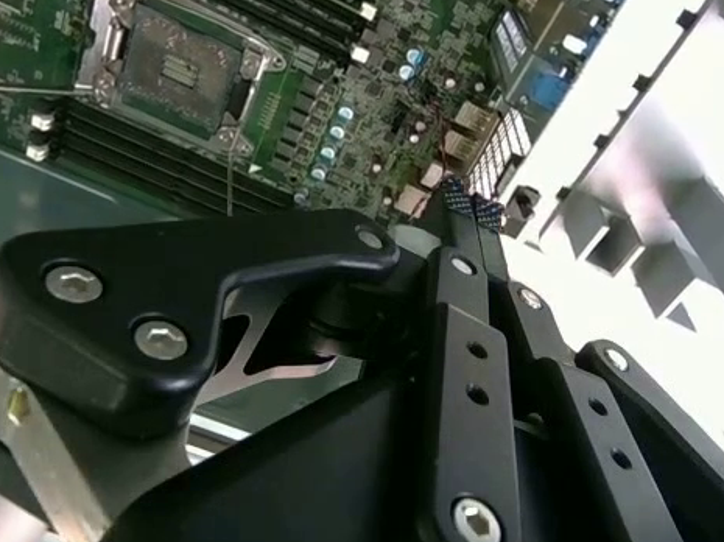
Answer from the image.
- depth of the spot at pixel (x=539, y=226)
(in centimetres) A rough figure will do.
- 40cm
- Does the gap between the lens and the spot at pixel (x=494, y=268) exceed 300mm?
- Nope
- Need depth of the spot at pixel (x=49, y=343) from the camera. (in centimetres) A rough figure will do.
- 7cm
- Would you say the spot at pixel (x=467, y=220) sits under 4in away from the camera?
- Nope
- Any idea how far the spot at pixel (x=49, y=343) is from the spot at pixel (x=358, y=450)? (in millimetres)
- 37mm
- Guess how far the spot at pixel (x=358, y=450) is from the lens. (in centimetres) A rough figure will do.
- 7cm
